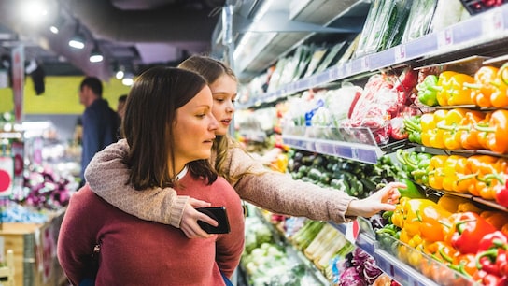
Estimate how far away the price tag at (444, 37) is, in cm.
153.1
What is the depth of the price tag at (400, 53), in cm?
187.9
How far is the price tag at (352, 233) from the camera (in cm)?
221.9
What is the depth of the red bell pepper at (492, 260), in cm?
136.2
